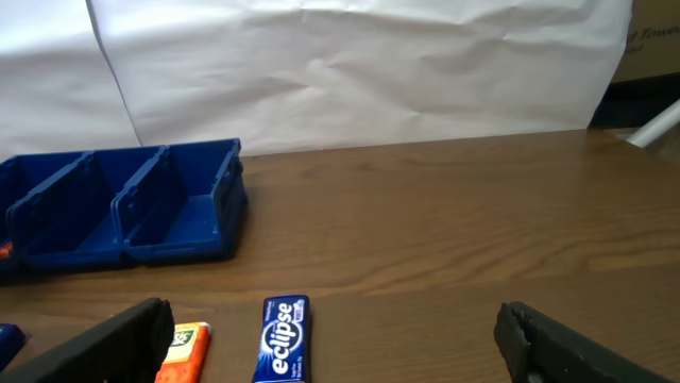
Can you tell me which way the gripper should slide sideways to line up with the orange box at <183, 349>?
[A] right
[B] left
[B]
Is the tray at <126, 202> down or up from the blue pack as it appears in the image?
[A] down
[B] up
[B]
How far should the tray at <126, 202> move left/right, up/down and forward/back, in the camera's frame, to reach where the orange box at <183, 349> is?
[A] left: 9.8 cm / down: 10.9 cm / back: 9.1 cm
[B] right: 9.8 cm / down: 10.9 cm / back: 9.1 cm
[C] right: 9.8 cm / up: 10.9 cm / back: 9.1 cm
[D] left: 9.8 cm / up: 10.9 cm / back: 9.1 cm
[B]
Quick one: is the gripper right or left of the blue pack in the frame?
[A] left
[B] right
[B]
